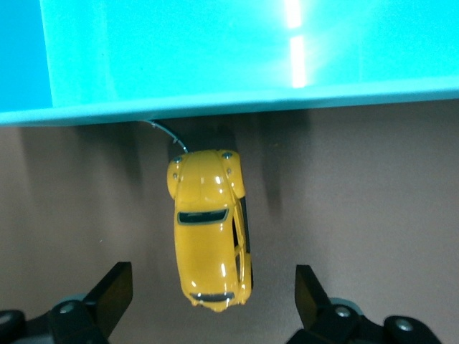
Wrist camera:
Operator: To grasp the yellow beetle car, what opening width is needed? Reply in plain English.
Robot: The yellow beetle car measures 4.6 cm across.
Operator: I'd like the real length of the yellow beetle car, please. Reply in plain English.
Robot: Along its longest axis, the yellow beetle car measures 9.9 cm.
